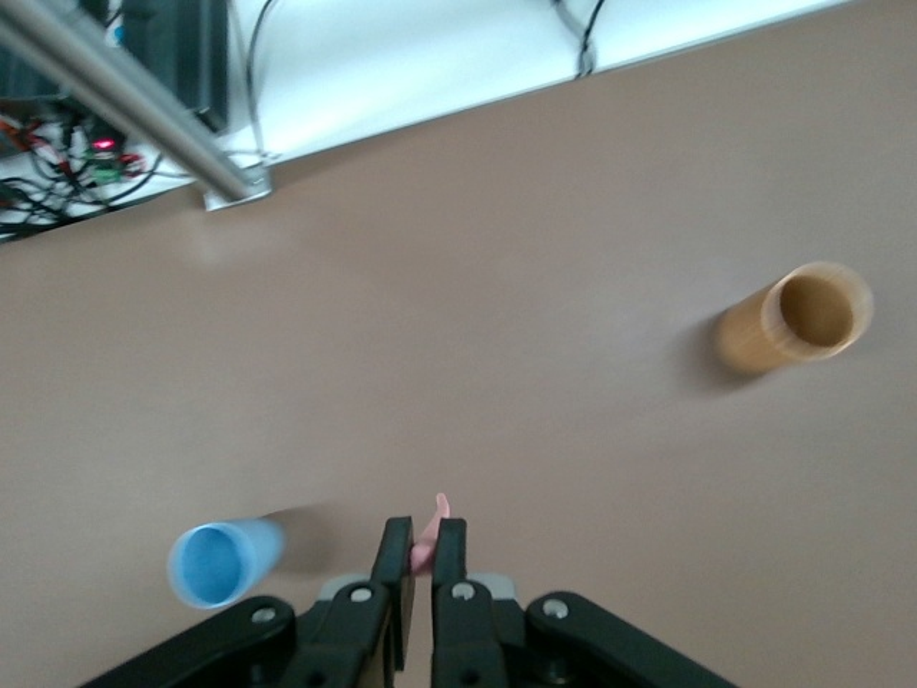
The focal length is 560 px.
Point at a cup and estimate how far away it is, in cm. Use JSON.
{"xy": [804, 318], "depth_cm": 56.7}
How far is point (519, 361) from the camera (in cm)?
63.0
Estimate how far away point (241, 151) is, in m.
0.705
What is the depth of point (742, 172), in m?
0.631
